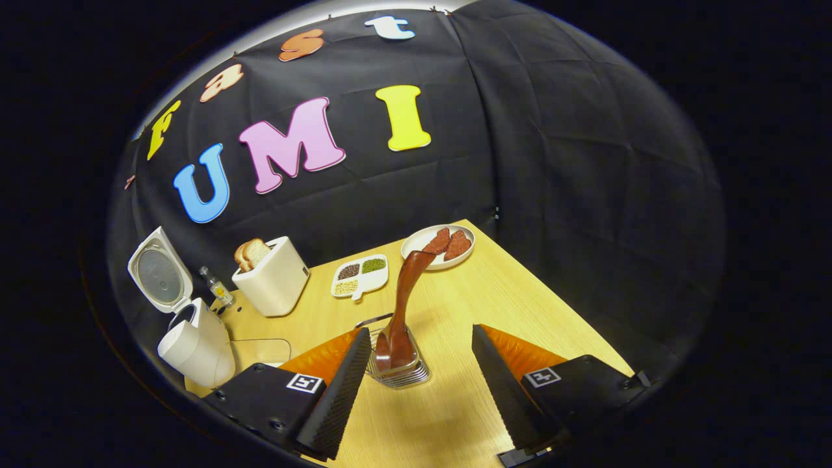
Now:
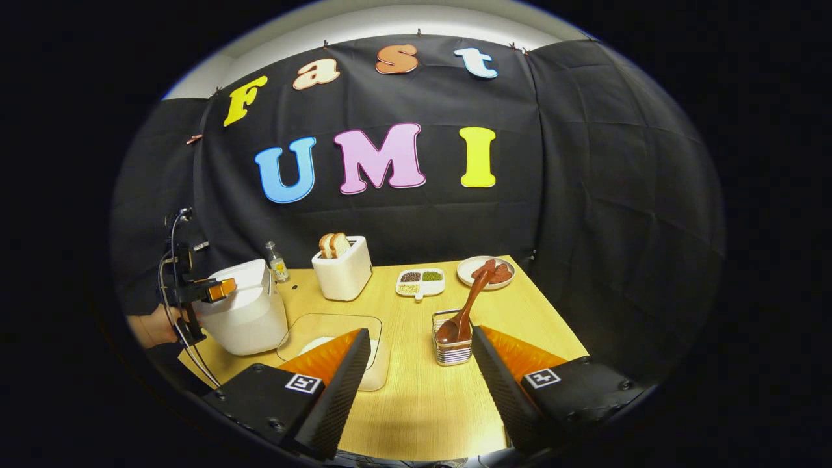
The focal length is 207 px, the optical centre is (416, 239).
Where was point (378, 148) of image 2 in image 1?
[285, 133]
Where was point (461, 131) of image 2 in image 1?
[378, 93]
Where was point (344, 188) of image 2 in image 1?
[260, 188]
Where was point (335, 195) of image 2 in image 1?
[253, 198]
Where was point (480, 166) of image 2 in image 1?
[408, 125]
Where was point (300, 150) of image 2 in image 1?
[210, 160]
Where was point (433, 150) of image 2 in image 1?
[348, 120]
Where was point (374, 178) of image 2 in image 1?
[288, 167]
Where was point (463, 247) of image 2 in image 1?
[410, 221]
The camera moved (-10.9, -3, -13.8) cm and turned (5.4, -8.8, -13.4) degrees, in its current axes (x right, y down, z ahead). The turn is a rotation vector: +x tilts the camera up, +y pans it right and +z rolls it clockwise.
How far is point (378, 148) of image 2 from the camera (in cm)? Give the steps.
Match in image 1: (285, 133)
Lens distortion: too large to triangulate
Estimated depth ≈ 74.2 cm
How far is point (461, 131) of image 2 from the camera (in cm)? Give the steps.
Match in image 1: (378, 93)
Lens distortion: too large to triangulate
Estimated depth ≈ 72.8 cm
